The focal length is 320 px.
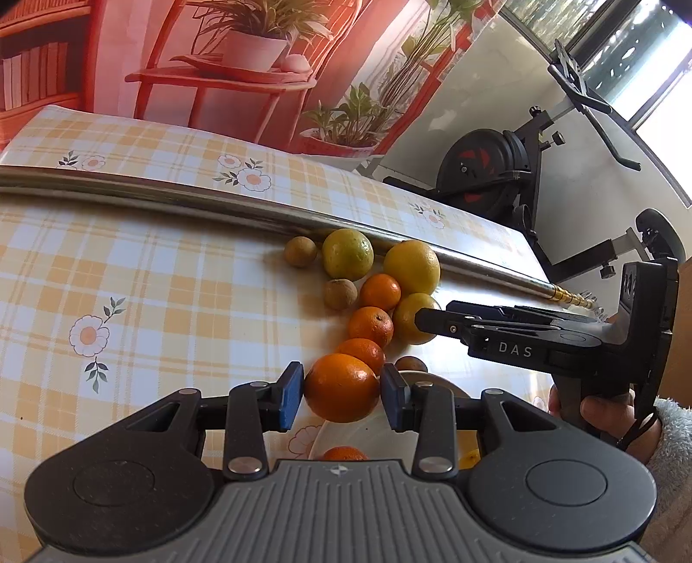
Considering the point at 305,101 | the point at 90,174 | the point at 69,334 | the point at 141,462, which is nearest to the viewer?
the point at 141,462

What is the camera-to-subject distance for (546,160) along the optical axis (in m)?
1.150

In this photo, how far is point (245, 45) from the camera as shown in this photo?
18.71 inches

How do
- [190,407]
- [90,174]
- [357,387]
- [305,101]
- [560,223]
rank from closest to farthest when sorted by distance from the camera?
[190,407] → [357,387] → [90,174] → [305,101] → [560,223]

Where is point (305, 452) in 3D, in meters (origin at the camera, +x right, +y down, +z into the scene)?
(-0.023, 0.108, 0.202)

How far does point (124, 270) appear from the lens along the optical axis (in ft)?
0.678

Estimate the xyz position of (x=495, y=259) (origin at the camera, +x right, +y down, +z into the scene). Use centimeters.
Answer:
(25.7, -5.5, 48.9)

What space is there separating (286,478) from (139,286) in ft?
0.684

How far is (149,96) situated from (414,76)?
0.750 metres

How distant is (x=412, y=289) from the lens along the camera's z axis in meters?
0.297

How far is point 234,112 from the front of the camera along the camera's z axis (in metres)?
0.619

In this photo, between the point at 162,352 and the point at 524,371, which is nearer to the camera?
the point at 162,352

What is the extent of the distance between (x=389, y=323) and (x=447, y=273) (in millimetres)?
172

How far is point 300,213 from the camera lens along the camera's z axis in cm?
28.6

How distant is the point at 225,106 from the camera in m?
0.591

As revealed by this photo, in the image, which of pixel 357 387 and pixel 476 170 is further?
pixel 476 170

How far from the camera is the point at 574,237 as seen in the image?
1.066 meters

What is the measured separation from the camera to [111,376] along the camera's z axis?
6.53 inches

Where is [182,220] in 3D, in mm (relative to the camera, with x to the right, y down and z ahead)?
(-137, -63, 255)

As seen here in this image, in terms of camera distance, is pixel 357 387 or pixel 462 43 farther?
pixel 462 43

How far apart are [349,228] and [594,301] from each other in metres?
0.728

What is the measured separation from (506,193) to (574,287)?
439mm

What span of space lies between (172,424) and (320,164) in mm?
399
